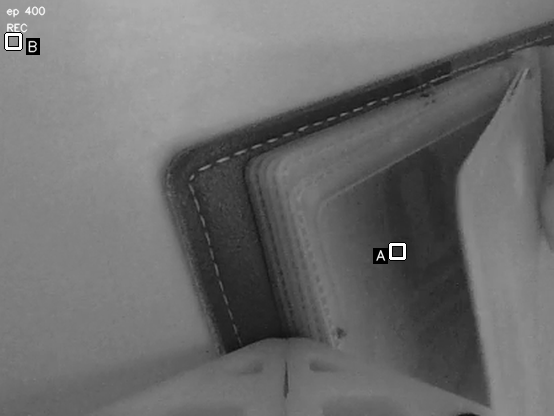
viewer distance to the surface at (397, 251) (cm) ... 9.1
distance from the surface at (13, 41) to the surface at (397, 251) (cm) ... 6.7
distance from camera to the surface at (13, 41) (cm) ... 6.4
